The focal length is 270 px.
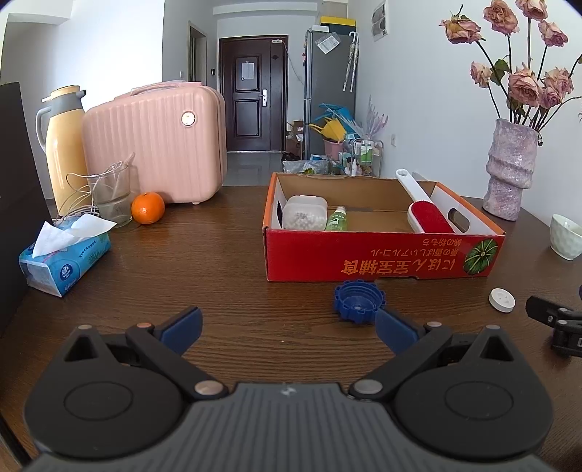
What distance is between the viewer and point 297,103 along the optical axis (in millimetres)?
4253

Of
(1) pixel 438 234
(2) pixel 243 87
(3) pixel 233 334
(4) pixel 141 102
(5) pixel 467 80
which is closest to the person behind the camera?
(3) pixel 233 334

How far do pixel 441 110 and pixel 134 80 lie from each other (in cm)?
271.6

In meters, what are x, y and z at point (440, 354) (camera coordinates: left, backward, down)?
(-0.052, -0.077, 0.038)

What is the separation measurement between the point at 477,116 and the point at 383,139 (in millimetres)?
1152

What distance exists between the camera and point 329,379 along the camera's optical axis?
208 millimetres

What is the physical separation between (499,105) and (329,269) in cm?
98.9

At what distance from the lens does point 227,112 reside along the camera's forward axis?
4295 millimetres

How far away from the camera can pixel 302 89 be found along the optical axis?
4128 millimetres

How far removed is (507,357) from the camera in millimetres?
62

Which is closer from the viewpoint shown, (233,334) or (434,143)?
(233,334)

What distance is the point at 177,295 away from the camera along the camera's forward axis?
0.296 m

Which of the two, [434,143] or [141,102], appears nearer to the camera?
[141,102]

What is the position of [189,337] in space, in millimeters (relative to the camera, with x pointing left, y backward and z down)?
(46, -114, 44)

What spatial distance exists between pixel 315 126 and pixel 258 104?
83.64 inches

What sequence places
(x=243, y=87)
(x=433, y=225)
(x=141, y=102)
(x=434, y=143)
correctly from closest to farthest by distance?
(x=433, y=225) → (x=141, y=102) → (x=434, y=143) → (x=243, y=87)

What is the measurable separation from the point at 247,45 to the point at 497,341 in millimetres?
5015

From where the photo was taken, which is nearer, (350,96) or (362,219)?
(362,219)

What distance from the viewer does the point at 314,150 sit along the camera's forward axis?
9.791ft

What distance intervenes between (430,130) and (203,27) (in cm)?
366.5

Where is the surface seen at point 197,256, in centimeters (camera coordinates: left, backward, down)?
(13.0, -37.0, 2.0)

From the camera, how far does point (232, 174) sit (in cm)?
342.8

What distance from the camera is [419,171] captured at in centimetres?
141.6
